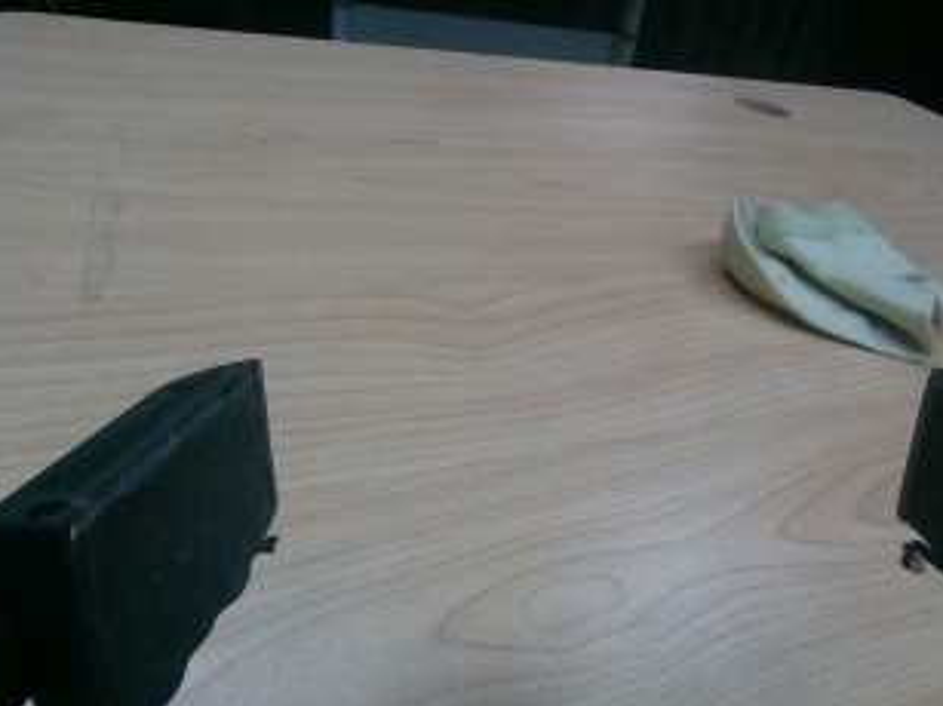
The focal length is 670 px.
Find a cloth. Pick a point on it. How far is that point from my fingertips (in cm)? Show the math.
Where the fingertips would meet: pixel (582, 413), depth ~ 11.4 cm
Cloth: pixel (812, 259), depth ~ 29.7 cm
Ahead = object depth - fingertip depth = 29.7 - 11.4 = 18.3 cm
Right of the fingertips ~ 11.9 cm
Down from the fingertips ~ -5.7 cm
Straight-line distance = sqrt(ahead**2 + right**2 + down**2) = sqrt(18.3**2 + 11.9**2 + (-5.7)**2) = 22.6 cm
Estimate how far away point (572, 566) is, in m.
0.161
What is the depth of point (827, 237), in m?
0.307
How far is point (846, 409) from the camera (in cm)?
23.4
